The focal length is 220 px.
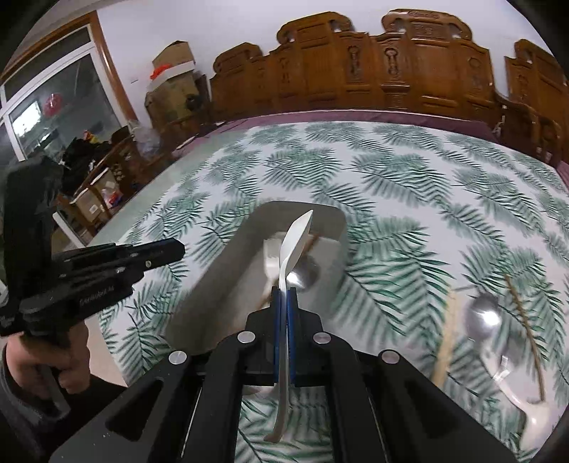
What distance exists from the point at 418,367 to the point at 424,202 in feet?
0.771

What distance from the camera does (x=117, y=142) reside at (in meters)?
0.862

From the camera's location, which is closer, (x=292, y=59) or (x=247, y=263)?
(x=247, y=263)

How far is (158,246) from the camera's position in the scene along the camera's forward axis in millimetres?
161

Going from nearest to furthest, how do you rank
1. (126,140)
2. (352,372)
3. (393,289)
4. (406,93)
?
(352,372), (393,289), (406,93), (126,140)

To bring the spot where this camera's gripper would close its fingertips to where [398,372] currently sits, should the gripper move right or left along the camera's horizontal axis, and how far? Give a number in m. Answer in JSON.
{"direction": "right", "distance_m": 0.038}

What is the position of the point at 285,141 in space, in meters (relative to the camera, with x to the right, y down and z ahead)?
(0.005, -0.278, 0.576)

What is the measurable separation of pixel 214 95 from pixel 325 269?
201.2 cm

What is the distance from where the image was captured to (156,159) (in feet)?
5.059

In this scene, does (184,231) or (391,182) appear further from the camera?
(184,231)

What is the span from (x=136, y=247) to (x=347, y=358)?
17.3 cm

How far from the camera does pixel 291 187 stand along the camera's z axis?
0.394m

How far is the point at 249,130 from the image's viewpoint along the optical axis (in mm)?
788

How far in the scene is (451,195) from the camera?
0.882 feet

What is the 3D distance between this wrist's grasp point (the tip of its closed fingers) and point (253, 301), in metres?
0.121

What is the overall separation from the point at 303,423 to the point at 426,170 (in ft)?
1.388

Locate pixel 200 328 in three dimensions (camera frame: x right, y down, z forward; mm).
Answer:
(-90, 96, 213)

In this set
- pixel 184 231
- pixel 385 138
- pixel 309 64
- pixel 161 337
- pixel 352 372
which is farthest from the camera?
pixel 309 64

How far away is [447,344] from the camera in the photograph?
0.145m

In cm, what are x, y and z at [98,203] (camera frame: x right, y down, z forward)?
(-125.3, -24.9, 107.8)

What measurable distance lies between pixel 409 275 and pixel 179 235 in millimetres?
387

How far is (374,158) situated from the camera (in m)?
0.396

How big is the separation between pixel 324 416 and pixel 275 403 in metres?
0.046

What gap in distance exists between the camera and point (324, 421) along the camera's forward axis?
13.6 centimetres

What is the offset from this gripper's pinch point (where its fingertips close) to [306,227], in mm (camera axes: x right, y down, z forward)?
(14, -45, 17)

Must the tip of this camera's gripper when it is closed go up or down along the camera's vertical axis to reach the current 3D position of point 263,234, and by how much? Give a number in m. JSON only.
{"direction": "up", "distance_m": 0.044}

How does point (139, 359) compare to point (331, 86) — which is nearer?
point (139, 359)
